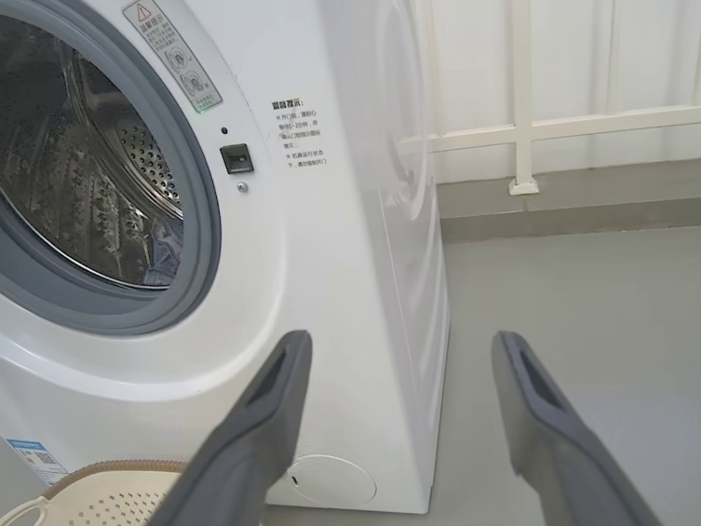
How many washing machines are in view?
Just one.
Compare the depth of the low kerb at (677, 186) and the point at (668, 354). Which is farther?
the low kerb at (677, 186)
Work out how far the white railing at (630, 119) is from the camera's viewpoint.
approximately 91.1 cm
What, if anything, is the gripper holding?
The gripper isn't holding anything.
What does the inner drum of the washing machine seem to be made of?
Shiny metal.
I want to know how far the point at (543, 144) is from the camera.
approximately 102.7 cm
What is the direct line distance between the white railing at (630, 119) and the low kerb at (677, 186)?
approximately 17.7 cm
